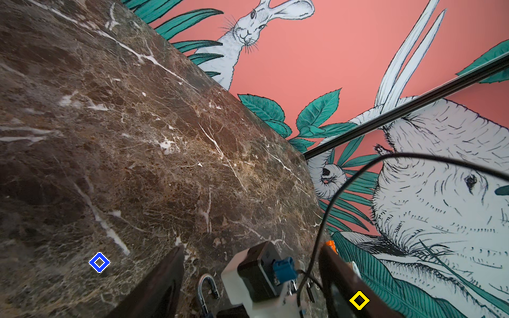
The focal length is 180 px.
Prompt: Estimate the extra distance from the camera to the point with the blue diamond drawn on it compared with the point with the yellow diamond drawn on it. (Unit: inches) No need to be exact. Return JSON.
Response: {"answer_in": 4}

